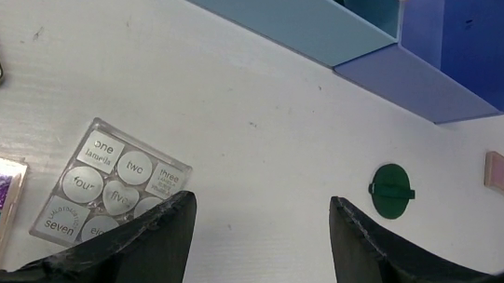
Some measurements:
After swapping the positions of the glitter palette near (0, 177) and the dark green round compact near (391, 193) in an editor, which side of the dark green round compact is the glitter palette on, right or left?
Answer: right
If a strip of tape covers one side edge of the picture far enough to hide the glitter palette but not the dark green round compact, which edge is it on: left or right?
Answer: left
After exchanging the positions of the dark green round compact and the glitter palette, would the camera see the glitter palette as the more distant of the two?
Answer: yes
